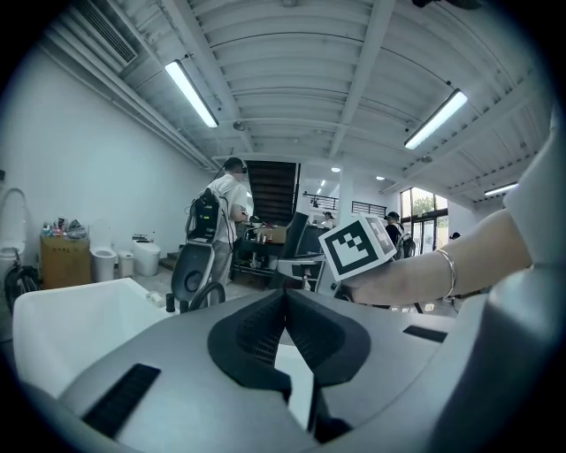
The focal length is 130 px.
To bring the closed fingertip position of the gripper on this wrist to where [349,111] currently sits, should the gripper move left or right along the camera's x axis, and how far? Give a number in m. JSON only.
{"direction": "right", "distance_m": 1.060}

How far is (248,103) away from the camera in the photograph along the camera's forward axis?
6.448 feet

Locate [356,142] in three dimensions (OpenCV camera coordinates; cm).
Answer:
(170.2, -188.4, 262.7)

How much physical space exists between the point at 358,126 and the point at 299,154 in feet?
5.106

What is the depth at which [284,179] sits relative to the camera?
4229 mm

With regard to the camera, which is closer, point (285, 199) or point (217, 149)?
point (217, 149)

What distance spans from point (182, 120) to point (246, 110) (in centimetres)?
165.7

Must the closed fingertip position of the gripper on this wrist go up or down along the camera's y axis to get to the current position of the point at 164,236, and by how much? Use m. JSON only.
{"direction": "down", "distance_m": 0.309}

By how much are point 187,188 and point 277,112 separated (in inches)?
131.91

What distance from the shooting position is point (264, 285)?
115.34 inches

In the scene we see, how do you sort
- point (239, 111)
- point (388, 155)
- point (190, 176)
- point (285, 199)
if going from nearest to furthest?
point (239, 111) → point (388, 155) → point (190, 176) → point (285, 199)

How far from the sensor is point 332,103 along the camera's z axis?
174.9cm

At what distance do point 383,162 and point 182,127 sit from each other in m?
5.265

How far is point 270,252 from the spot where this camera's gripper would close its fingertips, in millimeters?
2554

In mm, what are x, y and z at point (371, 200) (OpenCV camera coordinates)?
(6563, -1716, 8889)

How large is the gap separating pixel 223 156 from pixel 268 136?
1414 mm

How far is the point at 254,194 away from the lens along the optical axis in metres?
4.901

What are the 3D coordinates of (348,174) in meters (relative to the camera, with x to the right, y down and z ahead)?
(1.639, -1.230, 3.082)

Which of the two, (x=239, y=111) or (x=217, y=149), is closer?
(x=239, y=111)

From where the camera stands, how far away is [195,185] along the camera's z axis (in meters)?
3.903

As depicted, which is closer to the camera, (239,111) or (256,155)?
(239,111)

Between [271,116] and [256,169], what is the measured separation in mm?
1927

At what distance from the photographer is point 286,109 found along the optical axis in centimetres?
205.4

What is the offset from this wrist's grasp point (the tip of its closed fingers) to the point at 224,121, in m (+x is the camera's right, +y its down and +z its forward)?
(-1.173, -2.039, 2.001)

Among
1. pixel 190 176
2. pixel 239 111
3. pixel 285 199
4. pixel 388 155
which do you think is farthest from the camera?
pixel 285 199

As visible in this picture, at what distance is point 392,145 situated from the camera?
2.332 metres

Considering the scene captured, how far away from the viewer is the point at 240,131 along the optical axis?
2502 mm
